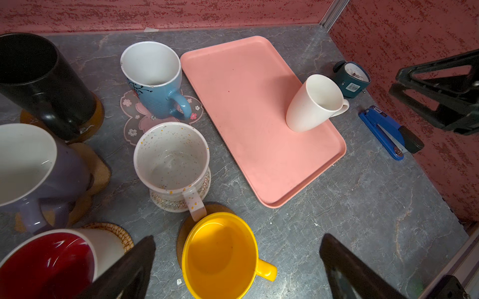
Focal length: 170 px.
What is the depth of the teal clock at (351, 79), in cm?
45.6
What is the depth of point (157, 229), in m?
0.265
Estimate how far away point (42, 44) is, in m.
0.225
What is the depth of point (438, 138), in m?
0.471
